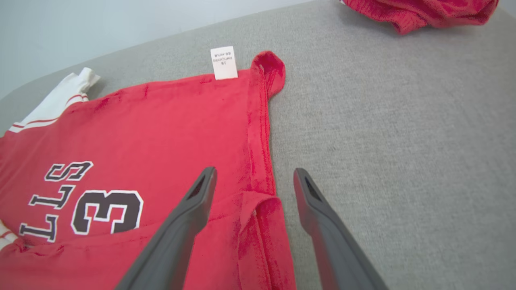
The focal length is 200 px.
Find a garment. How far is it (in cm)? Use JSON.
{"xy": [115, 160], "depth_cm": 21.1}
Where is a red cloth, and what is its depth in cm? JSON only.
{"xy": [409, 13], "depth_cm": 20.3}
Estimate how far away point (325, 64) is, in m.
0.221
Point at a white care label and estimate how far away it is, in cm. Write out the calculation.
Pixel: (223, 53)
Edge pixels: (213, 65), (235, 61)
Apparent size = sqrt((235 - 213)^2 + (65 - 61)^2) = 22 px
Physical size ≈ 2.6 cm
Distance from the camera = focal length * physical size / apparent size = 200 * 2.6 / 22 = 23.6 cm
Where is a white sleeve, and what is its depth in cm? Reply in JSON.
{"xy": [67, 94], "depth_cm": 28.0}
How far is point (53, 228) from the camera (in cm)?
18.9
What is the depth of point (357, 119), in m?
0.178
